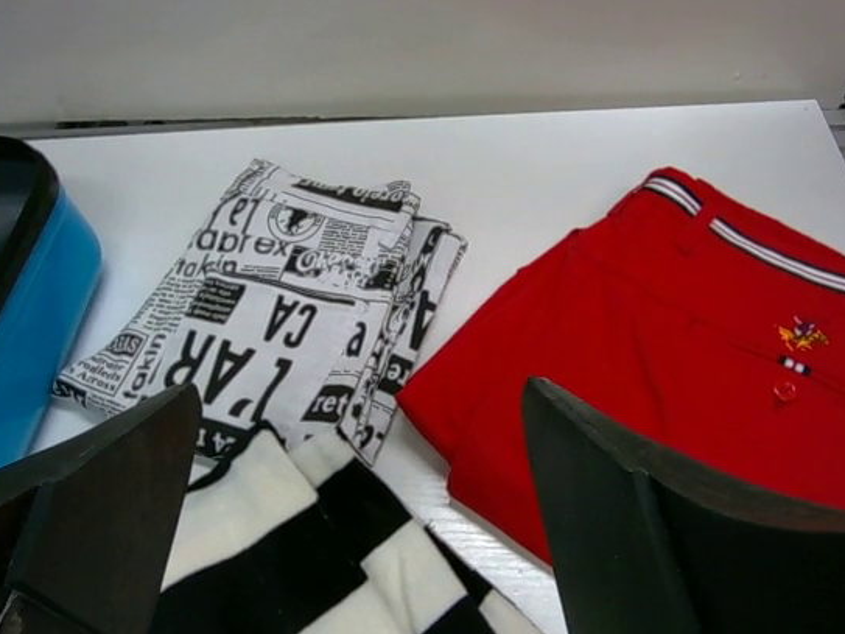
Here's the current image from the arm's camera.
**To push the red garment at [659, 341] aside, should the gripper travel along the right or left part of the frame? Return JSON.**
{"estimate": "right"}

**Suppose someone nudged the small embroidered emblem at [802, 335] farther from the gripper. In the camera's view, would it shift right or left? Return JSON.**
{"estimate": "right"}

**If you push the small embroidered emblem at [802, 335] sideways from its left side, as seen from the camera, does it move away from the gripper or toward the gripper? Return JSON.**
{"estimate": "away from the gripper"}

